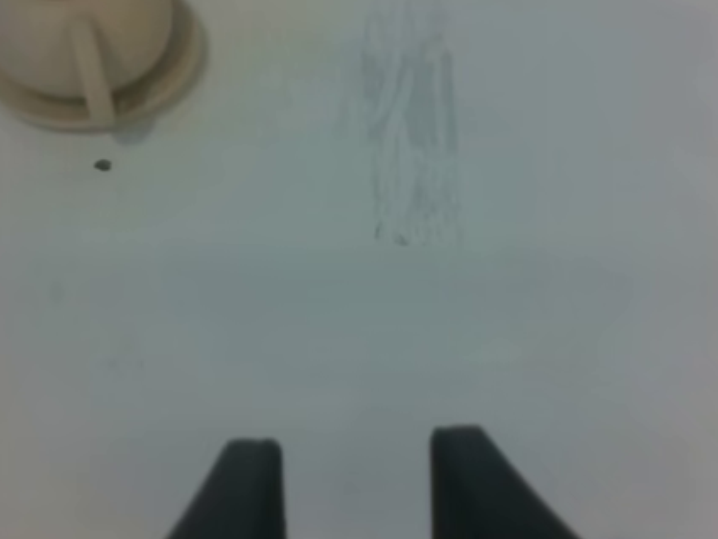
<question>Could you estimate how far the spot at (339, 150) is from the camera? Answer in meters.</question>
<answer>Roughly 0.476 m</answer>
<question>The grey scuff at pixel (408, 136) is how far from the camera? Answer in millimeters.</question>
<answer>Roughly 481 mm</answer>
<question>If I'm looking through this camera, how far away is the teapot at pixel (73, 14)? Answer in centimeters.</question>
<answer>Roughly 43.6 cm</answer>
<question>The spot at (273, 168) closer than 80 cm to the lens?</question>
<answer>Yes</answer>
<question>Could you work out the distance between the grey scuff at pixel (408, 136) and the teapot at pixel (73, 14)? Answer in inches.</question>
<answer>Roughly 6.3 in</answer>
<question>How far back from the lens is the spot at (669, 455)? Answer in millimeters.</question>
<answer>Roughly 391 mm</answer>
